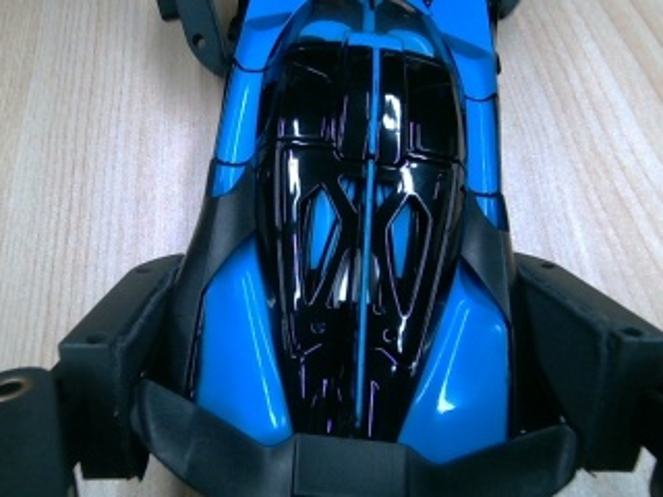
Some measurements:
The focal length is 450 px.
depth of the dark wing at [361, 270]
In inches, please. Round it. Answer in a sentence.
The z-distance from the camera to the dark wing at [361, 270] is 3 inches.
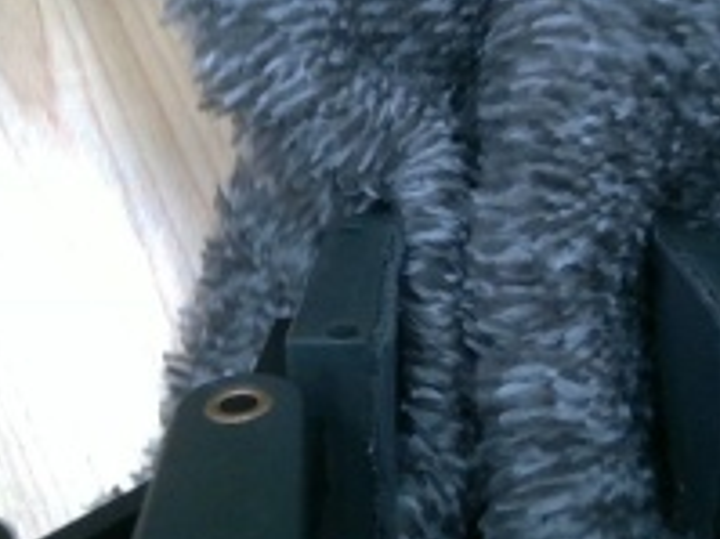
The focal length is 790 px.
depth of the grey fluffy cloth at [591, 106]
In inches, please. Round it. Answer in a sentence.
The z-distance from the camera to the grey fluffy cloth at [591, 106] is 3 inches.
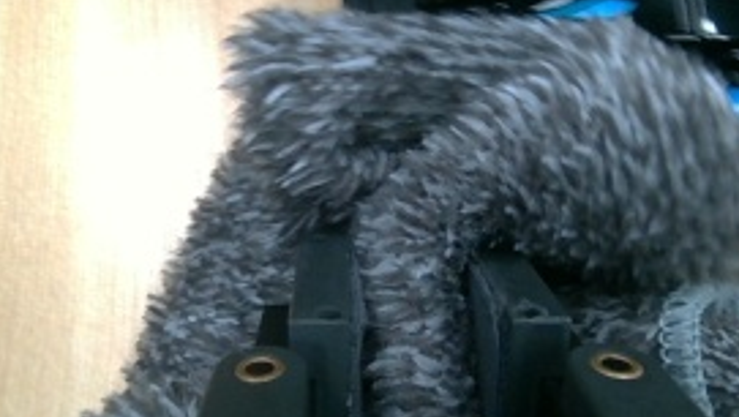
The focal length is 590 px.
depth of the cloth at [511, 134]
In inches, please. Round it. Answer in a sentence.
The z-distance from the camera to the cloth at [511, 134] is 3 inches.
